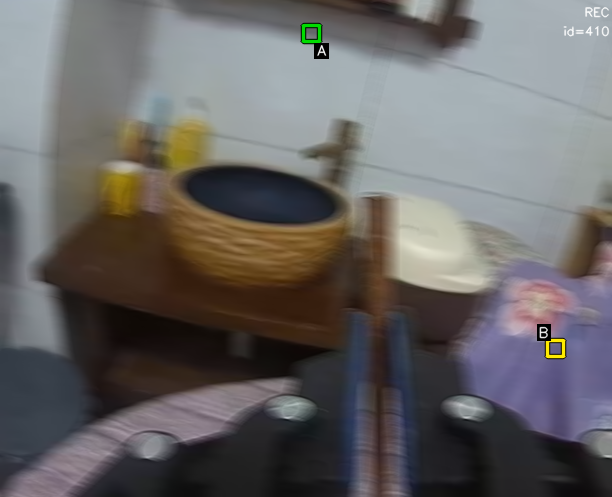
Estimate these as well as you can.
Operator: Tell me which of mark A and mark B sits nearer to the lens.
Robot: Mark B.
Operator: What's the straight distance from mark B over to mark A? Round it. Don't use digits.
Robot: Eighty-nine centimetres.
